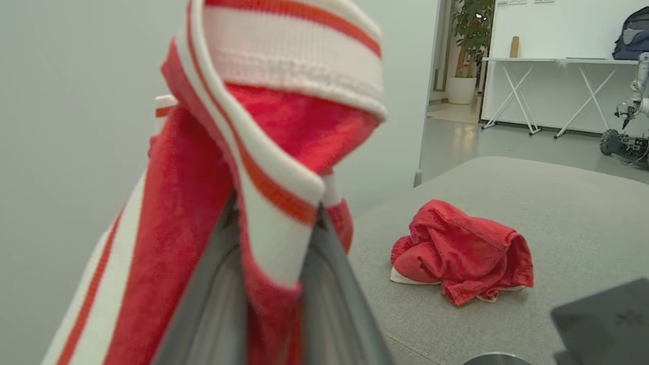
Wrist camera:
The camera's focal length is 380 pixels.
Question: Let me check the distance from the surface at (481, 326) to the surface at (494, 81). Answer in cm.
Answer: roughly 414 cm

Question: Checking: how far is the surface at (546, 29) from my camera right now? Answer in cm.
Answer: The surface at (546, 29) sits about 368 cm away.

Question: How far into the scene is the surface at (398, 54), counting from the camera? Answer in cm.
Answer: Somewhere near 123 cm.

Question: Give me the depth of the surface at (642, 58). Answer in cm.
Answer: About 298 cm.

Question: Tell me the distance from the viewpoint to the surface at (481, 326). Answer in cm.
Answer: The camera is 49 cm from the surface at (481, 326).

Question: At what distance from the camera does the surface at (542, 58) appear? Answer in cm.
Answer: I'd say 376 cm.

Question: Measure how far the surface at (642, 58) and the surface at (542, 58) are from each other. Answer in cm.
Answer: Estimated: 87 cm.

